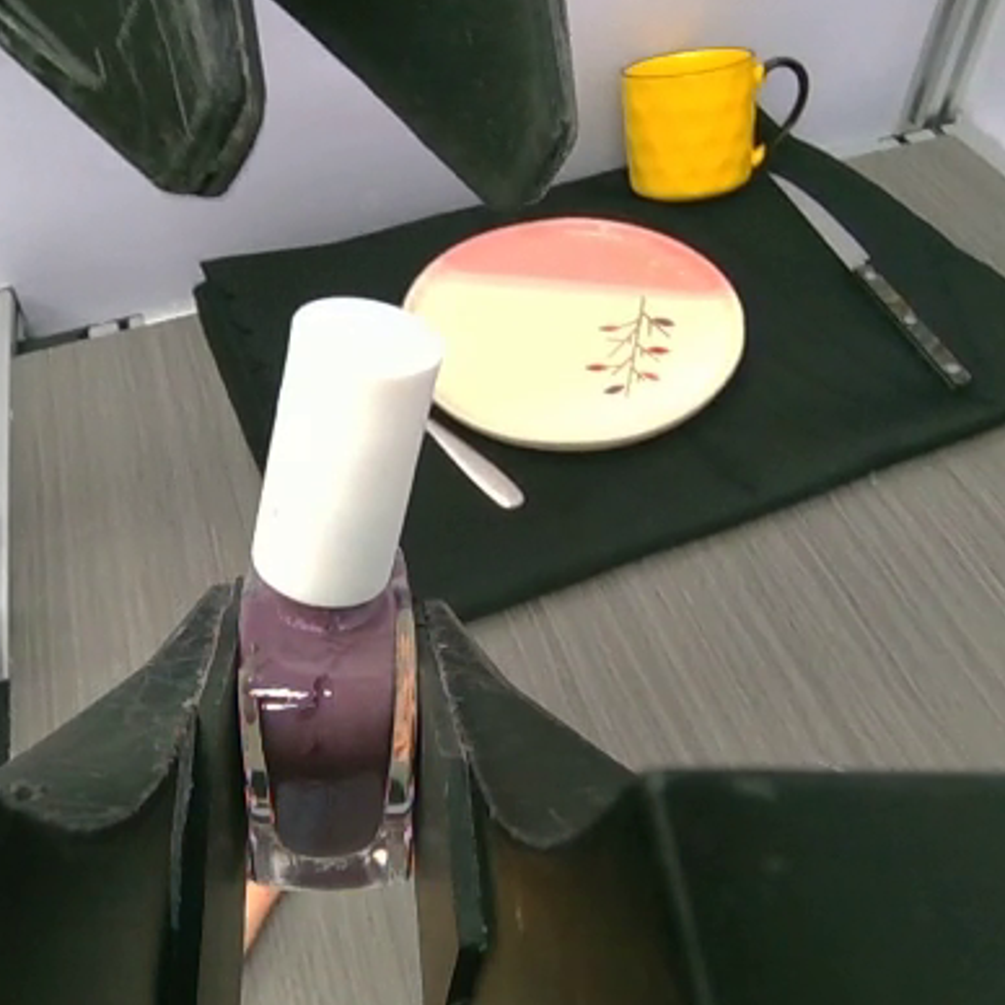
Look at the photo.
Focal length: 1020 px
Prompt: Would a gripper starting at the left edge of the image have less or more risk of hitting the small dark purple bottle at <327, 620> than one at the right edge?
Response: more

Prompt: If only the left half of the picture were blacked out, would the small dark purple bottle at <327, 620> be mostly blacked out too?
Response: yes

